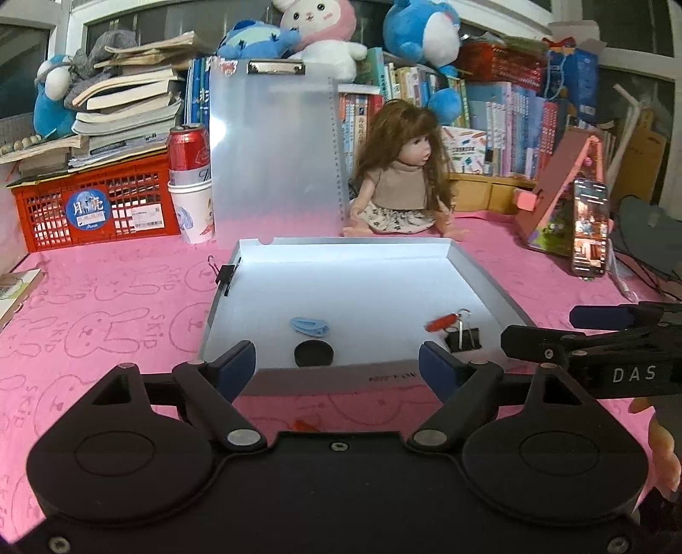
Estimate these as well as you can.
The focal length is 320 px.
Prompt: The pink stand at x=551, y=190 vs the black binder clip at x=463, y=337: is the first one nearer the camera? (yes/no)
Response: no

Prompt: At what distance from the camera does the black round cap at x=313, y=354 appear (millimeters)?
Response: 267 mm

Prompt: How much extra distance from the camera does the red crate at x=97, y=205 have compared with the shallow grey box at x=482, y=281 (millimeters)?
Response: 79 mm

Prompt: How far back from the lens is the blue hair clip at x=309, y=325 (millimeters)?
Response: 296 mm

Prompt: Give the depth of the doll at x=405, y=183 relative to the camera. Report lengths in millimeters.
Response: 519 mm

Prompt: Work out how far the point at x=225, y=335 is from the camera's viewpoint. Report lengths in millimeters.
Response: 279 mm

Prompt: depth of the paper cup at x=192, y=213
Report lengths in millimeters.
Response: 446 mm

